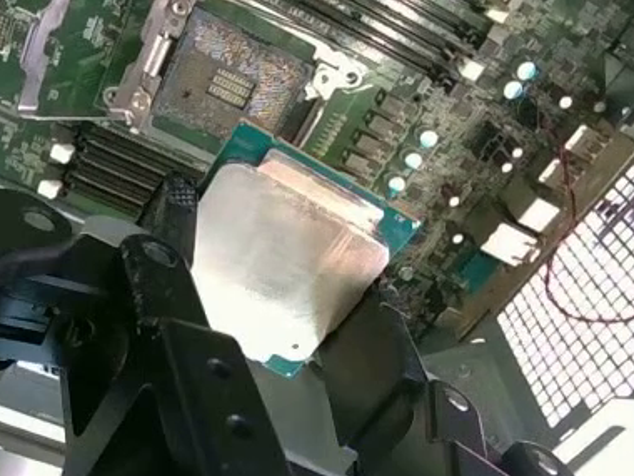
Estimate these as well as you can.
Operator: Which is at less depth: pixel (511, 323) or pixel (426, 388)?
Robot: Pixel (426, 388)
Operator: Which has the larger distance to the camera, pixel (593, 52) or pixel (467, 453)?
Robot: Pixel (593, 52)
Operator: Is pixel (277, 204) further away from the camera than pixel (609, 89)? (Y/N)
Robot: N
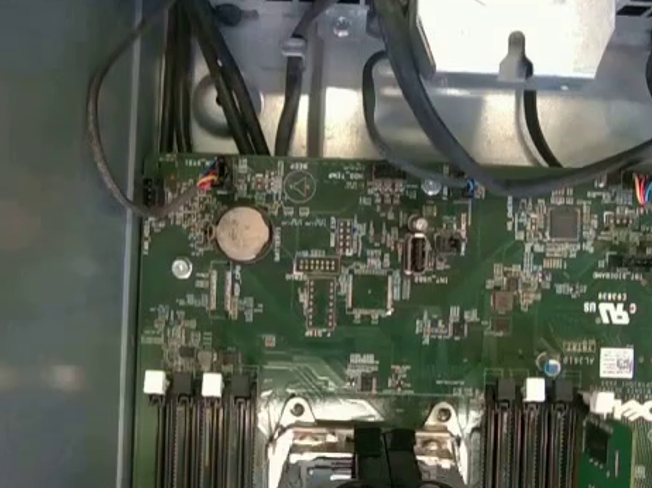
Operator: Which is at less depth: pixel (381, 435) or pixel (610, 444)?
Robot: Pixel (381, 435)
